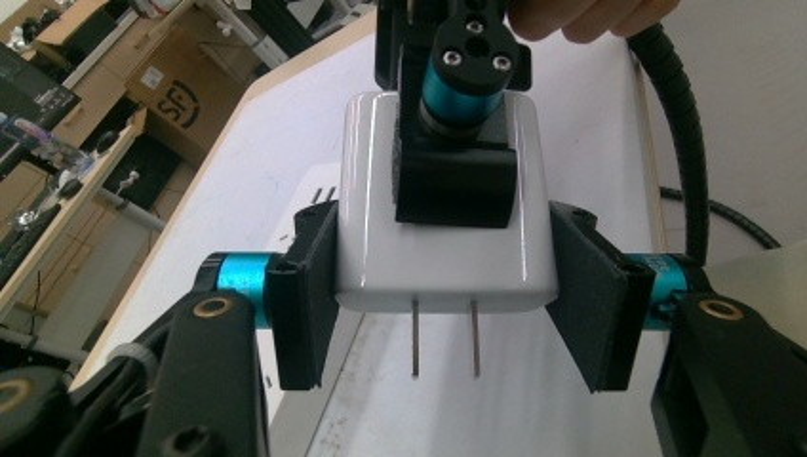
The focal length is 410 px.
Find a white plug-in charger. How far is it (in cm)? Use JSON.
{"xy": [444, 267], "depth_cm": 9.3}
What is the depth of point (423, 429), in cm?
18.0
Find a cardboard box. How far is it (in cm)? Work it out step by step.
Location: (177, 82)
Edge pixels: (151, 134), (214, 65)
Size in the image = √((214 - 151)² + (134 - 65)²) = 93 px
Real size ≈ 58.4 cm
Distance from the camera = focal length × real size / size in the image = 410 × 58.4 / 93 = 257.5 cm
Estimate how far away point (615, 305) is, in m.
0.075
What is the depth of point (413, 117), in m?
0.096
